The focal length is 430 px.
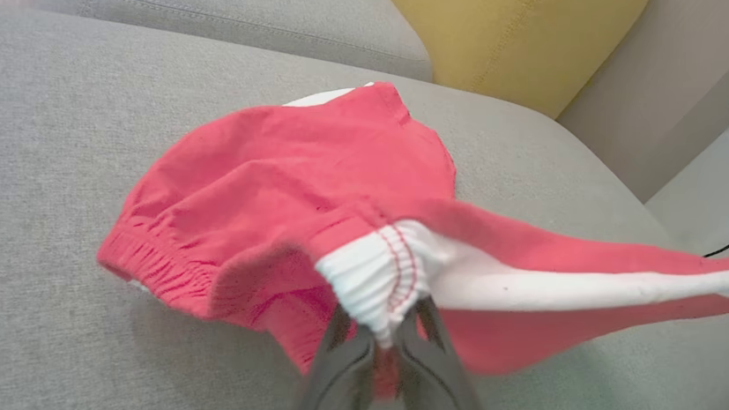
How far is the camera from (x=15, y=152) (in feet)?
0.799

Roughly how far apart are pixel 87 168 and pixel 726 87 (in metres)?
0.971

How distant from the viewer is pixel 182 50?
1.304ft

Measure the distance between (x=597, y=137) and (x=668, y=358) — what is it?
2.051 ft

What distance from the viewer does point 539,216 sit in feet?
1.393

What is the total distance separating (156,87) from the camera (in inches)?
13.13

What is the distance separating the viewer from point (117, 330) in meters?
0.198

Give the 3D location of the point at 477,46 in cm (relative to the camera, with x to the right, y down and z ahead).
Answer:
(19.9, -27.7, 77.6)

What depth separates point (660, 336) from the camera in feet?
1.283

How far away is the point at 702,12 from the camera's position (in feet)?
2.411

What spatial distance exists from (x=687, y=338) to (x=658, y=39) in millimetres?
622

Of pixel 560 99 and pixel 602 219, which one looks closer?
pixel 602 219

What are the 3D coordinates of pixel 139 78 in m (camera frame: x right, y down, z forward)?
(-0.165, -0.092, 0.335)

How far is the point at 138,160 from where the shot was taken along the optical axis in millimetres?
271

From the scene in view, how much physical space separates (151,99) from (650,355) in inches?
18.37

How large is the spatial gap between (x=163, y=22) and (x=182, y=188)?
41.4 centimetres

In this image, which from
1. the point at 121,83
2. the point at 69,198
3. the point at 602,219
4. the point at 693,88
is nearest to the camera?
the point at 69,198

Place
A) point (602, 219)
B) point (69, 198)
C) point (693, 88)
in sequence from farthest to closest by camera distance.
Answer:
1. point (693, 88)
2. point (602, 219)
3. point (69, 198)

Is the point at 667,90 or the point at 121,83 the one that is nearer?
the point at 121,83

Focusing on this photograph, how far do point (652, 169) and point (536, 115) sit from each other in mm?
379

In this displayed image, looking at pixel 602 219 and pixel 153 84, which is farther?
pixel 602 219

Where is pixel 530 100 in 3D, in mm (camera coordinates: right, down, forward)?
(321, -202, 840)

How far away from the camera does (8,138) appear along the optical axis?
0.248m
